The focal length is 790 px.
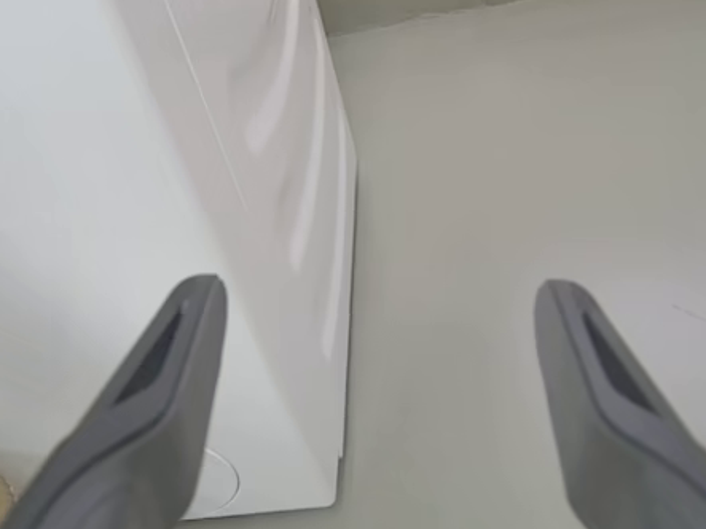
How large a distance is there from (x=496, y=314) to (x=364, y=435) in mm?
150

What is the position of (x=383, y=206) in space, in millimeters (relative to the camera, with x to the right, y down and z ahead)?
(32, -60, 806)

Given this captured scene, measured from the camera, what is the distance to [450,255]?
731 mm

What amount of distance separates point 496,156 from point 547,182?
2.74 inches

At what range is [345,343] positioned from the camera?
65.2cm

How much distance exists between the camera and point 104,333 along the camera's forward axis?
43.2 centimetres

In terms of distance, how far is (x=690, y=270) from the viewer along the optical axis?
0.65 meters

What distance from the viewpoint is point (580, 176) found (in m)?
0.77

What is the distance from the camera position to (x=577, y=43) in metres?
0.95

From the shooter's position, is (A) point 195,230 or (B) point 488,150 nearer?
(A) point 195,230

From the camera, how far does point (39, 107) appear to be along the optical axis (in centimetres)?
33.3

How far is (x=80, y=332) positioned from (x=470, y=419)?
0.29 metres

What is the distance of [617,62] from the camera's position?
89.6cm

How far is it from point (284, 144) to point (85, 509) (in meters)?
0.47

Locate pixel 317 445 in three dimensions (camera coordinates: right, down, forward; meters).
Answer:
(-0.022, 0.114, 0.522)

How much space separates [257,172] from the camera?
0.46m

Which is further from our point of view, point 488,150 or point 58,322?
point 488,150

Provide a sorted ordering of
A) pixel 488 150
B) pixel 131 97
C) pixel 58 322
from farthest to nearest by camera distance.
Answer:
pixel 488 150 > pixel 58 322 > pixel 131 97

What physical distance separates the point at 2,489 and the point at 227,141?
0.25 m

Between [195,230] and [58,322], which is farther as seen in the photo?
[58,322]

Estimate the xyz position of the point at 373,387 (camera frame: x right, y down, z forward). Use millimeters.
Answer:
(17, 96, 642)

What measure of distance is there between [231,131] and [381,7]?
721 mm

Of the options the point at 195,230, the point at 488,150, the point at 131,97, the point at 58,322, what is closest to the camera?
the point at 131,97
